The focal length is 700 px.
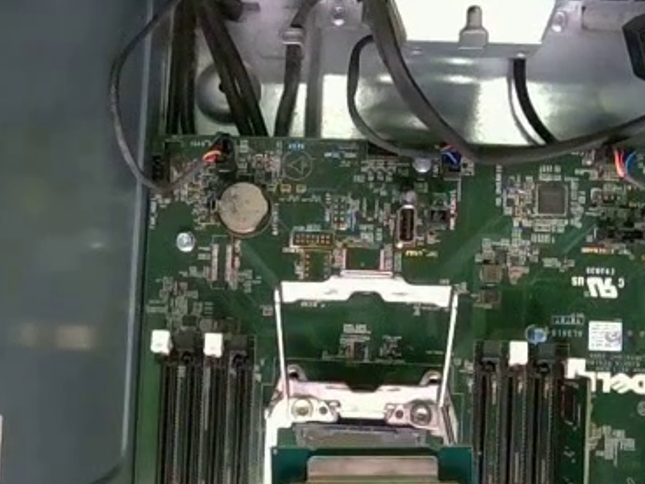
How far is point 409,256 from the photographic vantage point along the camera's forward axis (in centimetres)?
27.8

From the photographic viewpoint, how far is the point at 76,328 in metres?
0.225

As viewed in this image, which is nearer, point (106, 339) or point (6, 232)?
point (6, 232)

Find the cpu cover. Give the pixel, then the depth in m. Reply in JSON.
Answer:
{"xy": [316, 291], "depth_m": 0.230}

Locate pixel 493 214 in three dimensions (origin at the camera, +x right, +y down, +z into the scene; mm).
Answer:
(68, -11, 277)

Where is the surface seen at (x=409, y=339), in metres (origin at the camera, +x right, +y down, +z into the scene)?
(0.035, 0.039, 0.275)

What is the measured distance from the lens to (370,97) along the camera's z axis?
0.299 meters

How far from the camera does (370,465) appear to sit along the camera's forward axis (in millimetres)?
153

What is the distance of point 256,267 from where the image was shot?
0.923ft

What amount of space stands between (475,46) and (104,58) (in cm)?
12.7

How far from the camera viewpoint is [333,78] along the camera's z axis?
0.302m

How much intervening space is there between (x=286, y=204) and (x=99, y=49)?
0.091 metres

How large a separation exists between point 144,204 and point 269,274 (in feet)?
0.191

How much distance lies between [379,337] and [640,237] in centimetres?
10.7

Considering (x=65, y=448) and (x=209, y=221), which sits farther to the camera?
(x=209, y=221)

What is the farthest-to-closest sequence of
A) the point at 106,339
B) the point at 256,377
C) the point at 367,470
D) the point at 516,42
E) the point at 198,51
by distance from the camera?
1. the point at 198,51
2. the point at 256,377
3. the point at 106,339
4. the point at 516,42
5. the point at 367,470

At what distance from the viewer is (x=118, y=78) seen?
0.249 meters

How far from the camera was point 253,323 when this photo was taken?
0.279 m
